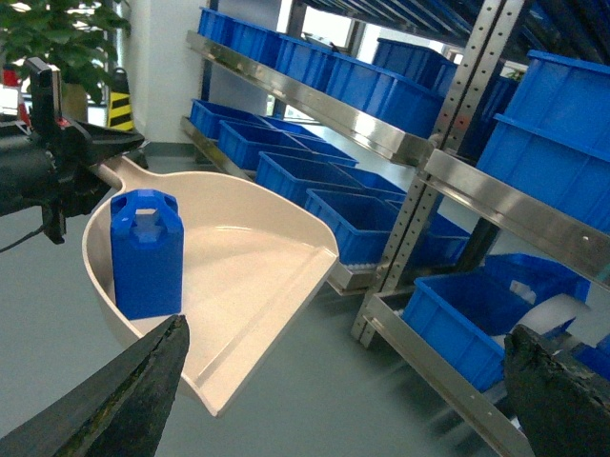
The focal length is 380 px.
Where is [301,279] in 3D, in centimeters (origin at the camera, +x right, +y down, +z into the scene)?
(-0.8, 4.1, 37.3)

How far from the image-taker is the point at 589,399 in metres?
0.072

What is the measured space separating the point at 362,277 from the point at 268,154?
34.89 inches

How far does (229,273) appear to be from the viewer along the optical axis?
14.18 inches

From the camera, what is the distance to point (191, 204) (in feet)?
1.264

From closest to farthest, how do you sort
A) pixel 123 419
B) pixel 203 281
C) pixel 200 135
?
pixel 123 419 → pixel 203 281 → pixel 200 135

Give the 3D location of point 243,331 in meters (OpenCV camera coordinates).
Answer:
(-0.053, 0.076, 0.306)

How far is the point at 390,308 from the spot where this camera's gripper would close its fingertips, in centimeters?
126.4

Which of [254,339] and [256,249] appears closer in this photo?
[254,339]

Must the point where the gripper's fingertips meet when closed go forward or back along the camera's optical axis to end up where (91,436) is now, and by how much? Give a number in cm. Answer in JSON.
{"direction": "back", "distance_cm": 3.8}

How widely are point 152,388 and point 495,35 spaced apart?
4.174 ft

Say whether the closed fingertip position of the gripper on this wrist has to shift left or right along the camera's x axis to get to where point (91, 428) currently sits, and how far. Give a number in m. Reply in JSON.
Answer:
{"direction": "left", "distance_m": 0.045}

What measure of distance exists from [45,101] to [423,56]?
1725 mm

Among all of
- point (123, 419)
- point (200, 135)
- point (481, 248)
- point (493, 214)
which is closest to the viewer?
point (123, 419)

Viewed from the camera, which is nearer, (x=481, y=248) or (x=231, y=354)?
(x=231, y=354)

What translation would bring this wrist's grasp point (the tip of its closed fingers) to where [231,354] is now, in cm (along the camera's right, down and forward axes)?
(-6.7, 6.5, 18.3)

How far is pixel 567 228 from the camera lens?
0.858m

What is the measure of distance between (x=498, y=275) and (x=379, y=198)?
785 millimetres

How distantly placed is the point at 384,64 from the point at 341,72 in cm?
60.9

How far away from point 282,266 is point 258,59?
1.726 metres

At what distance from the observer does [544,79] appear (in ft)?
2.989

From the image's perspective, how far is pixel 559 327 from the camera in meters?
1.406

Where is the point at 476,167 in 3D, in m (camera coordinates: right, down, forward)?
(0.464, -0.195, 1.062)

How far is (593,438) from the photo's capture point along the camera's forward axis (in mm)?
72

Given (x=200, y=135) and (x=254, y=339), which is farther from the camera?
(x=200, y=135)

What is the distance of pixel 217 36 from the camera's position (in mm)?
2162

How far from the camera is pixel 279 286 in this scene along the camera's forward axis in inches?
14.39
